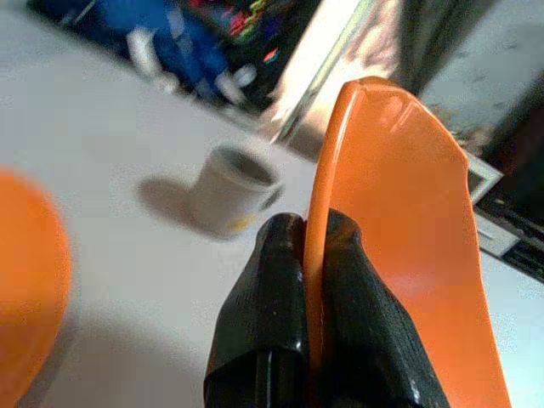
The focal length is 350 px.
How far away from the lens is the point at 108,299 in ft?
0.769

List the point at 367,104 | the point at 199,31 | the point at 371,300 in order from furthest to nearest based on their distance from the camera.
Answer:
the point at 199,31
the point at 367,104
the point at 371,300

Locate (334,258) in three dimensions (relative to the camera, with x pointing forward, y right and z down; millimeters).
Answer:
(71, 12, 11)

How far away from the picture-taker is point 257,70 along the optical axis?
0.926m

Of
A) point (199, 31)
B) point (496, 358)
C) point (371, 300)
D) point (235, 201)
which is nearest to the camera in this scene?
point (371, 300)

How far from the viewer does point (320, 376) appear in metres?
0.061

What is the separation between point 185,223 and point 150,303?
110 mm

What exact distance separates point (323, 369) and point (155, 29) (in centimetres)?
77.8

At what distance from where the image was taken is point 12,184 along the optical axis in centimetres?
25.0

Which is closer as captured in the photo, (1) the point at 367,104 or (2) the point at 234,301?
(2) the point at 234,301

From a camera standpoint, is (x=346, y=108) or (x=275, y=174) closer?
(x=346, y=108)

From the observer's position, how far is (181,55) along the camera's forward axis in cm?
74.0

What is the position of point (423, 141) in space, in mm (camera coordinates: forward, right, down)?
(160, 69, -28)

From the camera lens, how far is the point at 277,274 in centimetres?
6.5

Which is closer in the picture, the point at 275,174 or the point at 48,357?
the point at 48,357

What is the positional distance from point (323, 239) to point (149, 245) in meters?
0.257

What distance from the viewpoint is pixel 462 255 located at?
0.642 ft

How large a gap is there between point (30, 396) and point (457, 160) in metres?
0.245

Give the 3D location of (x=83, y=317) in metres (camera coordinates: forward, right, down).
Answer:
(0.216, -0.120, 0.072)

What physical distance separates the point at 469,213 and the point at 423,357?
160 millimetres

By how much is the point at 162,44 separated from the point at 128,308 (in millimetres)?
633

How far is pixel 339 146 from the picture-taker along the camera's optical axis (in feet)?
0.277

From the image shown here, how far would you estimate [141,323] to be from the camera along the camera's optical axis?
23.4 centimetres
